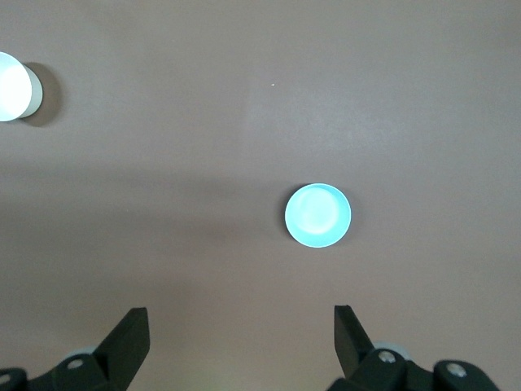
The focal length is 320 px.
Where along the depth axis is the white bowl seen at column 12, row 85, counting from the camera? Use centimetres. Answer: 57.1cm
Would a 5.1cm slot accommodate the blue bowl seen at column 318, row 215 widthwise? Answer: no
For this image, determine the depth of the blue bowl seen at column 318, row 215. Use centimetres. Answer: 60.3cm
